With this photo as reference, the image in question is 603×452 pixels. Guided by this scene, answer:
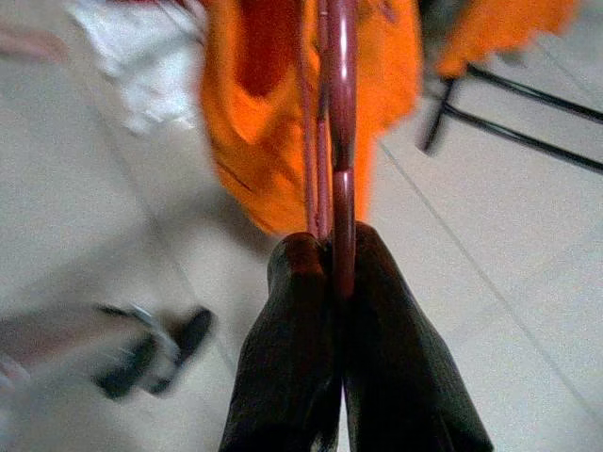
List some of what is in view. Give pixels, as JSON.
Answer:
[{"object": "red hanger", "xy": [337, 142]}]

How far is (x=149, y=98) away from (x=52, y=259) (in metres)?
0.426

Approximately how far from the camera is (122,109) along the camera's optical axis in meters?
0.937

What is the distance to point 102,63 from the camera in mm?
914

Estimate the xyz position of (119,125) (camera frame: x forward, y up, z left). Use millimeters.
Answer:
(924, 237, 434)

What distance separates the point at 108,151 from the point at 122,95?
150mm

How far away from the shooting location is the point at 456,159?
843mm

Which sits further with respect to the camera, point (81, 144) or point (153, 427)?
point (81, 144)

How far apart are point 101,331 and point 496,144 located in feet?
2.771

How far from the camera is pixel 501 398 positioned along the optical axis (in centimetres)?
69.2

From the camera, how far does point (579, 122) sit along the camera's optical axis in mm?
860

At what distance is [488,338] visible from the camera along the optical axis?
72.4cm

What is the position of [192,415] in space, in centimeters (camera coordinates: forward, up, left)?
(72.1, -36.6, 19.9)

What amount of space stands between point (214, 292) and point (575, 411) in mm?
714

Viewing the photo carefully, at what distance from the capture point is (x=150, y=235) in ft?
2.783

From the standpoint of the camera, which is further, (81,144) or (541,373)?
(81,144)

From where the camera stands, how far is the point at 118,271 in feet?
2.704
